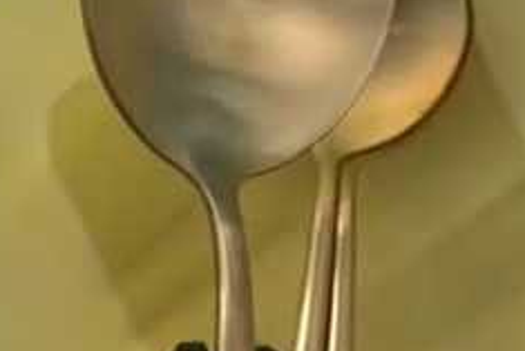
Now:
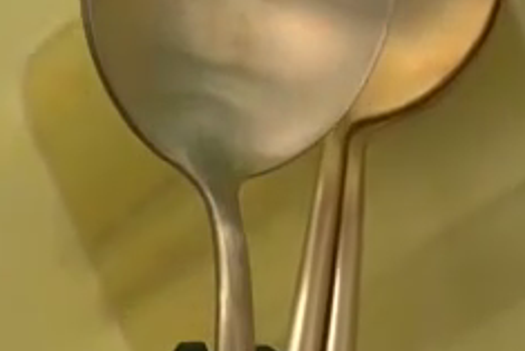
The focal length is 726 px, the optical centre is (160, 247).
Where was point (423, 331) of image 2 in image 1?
[414, 338]
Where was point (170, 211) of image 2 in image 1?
[187, 239]
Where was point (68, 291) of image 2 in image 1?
[95, 312]
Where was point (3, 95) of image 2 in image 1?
[31, 139]
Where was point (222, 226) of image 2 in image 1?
moved
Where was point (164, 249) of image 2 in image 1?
[180, 272]
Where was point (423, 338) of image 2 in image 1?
[414, 344]
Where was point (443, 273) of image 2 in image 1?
[430, 286]
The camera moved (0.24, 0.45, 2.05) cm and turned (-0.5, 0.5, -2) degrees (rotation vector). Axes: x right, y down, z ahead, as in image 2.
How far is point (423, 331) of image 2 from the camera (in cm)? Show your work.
In image 1: (414, 338)
Lens distortion: small
Without the rotation = (414, 338) rotated by (0.5, -0.5, 2) degrees = (403, 340)
Parallax in x = 403 - 423 = -20 px
Pixels from centre = 403 - 160 = 243 px
Depth = (focal length * move right - pixels from centre * move ahead) / parallax = (726 * 0.24 - 243 * 2.05) / (-20) = (174.24 - 498.15) / (-20) = -323.91 / (-20) = 16.2 cm
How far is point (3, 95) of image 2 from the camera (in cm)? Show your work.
In image 1: (31, 139)
Lens distortion: small
Without the rotation = (31, 139) rotated by (0.5, -0.5, 2) degrees = (28, 128)
Parallax in y = 128 - 95 = 33 px
Pixels from centre = 128 - 247 = -119 px
Depth = (focal length * move down - pixels from centre * move ahead) / parallax = (726 * 0.45 - (-119) * 2.05) / 33 = (326.7 - (-243.95)) / 33 = 570.65 / 33 = 17.3 cm
